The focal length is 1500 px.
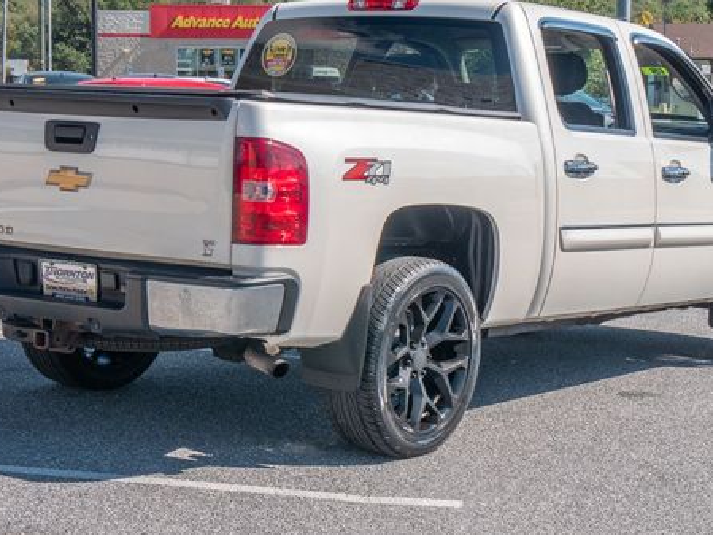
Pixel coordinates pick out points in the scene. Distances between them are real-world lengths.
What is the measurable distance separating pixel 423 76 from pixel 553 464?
217cm

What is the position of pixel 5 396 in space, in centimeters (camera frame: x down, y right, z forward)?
(64, -174, 745)

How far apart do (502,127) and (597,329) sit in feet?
12.3

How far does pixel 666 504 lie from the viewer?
5833 millimetres

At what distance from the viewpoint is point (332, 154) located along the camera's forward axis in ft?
19.2

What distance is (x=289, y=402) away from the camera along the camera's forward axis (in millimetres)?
7550

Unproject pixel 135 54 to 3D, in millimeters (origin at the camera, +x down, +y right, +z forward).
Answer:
(-10496, -10887, 73841)

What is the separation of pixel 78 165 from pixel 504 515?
2.22 m

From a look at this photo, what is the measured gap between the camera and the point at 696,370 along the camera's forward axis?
346 inches

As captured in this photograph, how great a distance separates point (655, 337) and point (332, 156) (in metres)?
4.70

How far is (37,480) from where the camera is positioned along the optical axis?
19.4 ft

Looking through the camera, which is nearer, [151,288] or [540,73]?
[151,288]

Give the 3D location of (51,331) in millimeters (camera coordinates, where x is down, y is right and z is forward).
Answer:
(269, -1290, 6347)

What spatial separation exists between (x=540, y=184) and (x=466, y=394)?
1.07m

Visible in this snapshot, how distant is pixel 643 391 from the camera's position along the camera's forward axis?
813 cm

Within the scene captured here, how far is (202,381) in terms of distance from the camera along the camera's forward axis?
8015 mm

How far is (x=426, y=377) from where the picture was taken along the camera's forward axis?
6.62 meters

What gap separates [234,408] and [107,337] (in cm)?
124

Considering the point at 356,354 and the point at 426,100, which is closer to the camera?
the point at 356,354

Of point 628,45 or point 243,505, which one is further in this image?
point 628,45

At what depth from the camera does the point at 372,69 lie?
7666 mm
